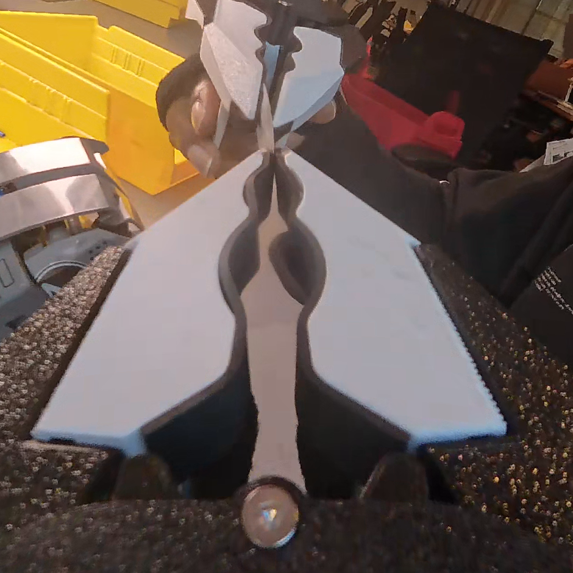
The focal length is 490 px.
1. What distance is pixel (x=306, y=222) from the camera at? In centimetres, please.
about 10.3cm
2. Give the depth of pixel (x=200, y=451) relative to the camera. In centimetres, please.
about 7.5cm
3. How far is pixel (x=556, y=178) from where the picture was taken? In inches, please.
about 15.8in
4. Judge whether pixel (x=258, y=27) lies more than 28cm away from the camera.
nope
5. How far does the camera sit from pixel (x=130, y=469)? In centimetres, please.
about 6.4cm
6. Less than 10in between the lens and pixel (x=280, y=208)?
yep
